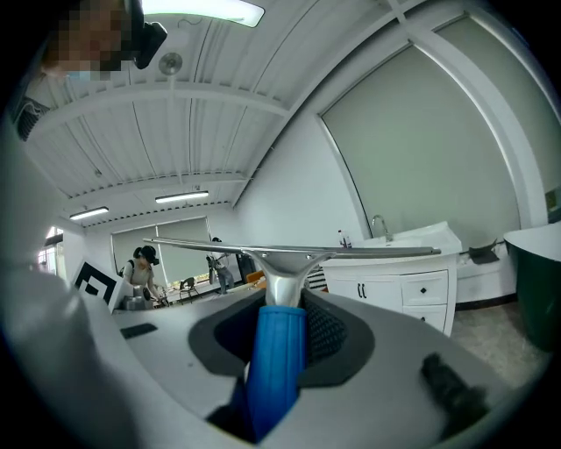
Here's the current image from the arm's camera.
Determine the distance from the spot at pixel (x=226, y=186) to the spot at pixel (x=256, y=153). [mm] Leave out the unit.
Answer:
1531
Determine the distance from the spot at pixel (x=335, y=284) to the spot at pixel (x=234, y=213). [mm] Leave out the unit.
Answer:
4362
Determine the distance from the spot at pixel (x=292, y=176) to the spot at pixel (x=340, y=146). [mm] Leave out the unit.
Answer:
848
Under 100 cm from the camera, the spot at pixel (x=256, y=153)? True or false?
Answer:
false
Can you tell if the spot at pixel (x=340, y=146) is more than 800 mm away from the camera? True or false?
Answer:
true
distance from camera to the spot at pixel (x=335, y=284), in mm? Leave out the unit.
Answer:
1063
